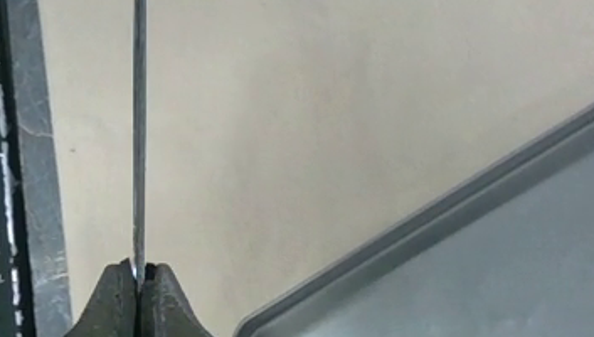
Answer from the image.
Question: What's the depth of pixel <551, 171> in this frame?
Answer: Roughly 0.310 meters.

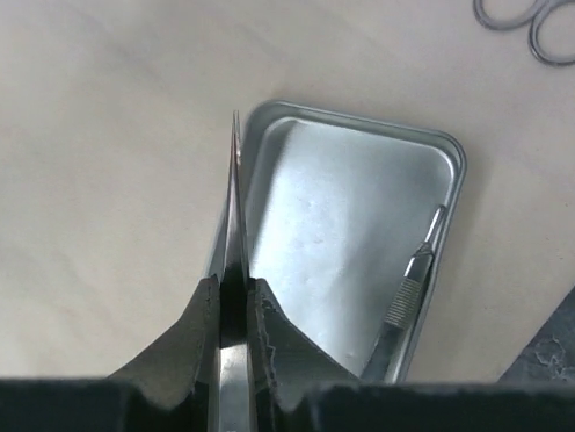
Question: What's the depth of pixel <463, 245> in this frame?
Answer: Roughly 0.214 meters.

